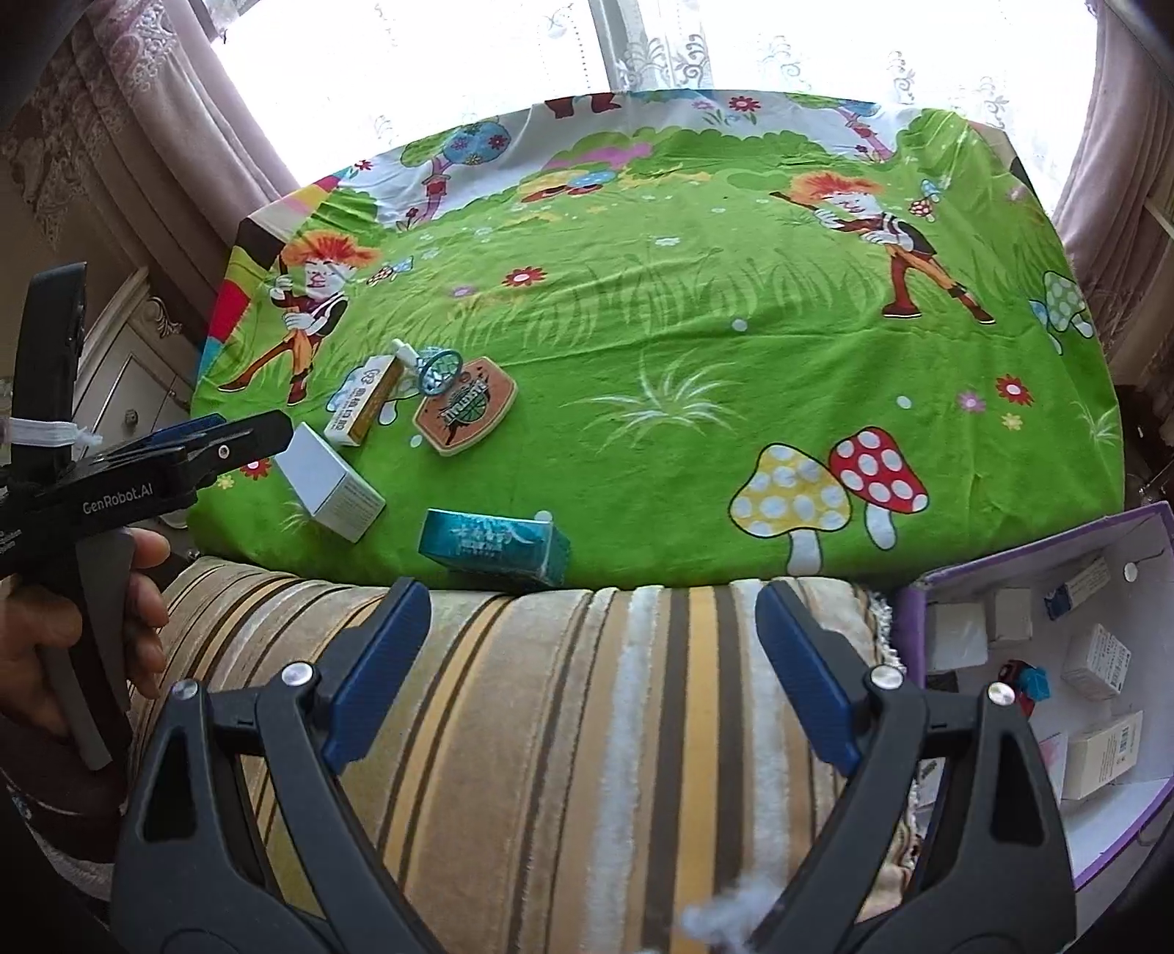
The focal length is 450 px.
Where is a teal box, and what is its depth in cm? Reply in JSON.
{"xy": [495, 547], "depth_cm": 20.2}
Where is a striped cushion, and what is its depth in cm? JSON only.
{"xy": [587, 734], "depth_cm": 11.9}
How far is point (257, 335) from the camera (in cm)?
38.1
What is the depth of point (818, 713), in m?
0.071
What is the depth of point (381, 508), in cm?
26.5
